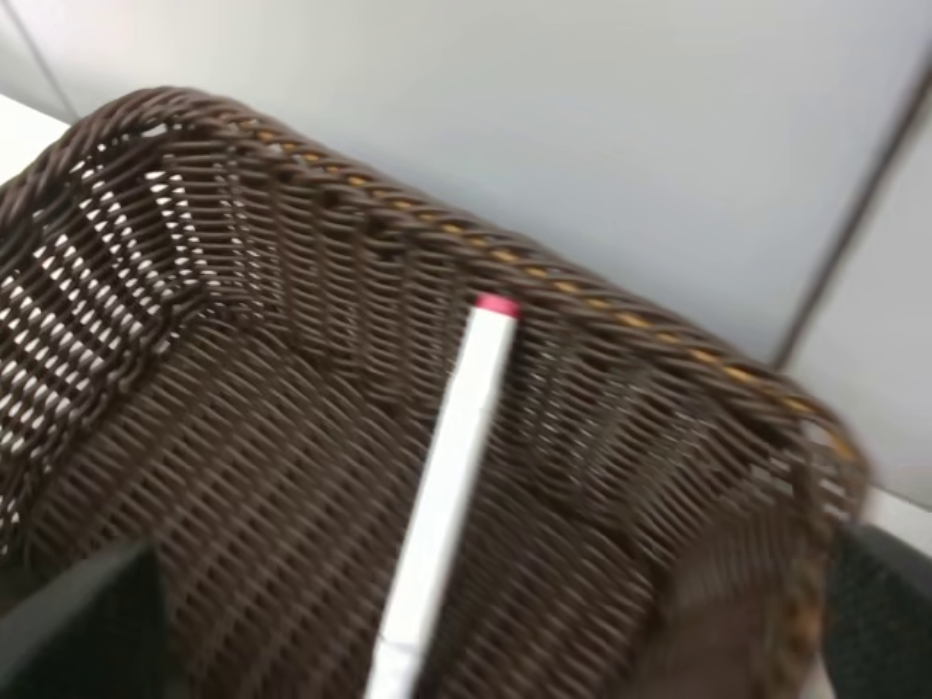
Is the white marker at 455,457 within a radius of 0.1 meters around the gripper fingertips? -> No
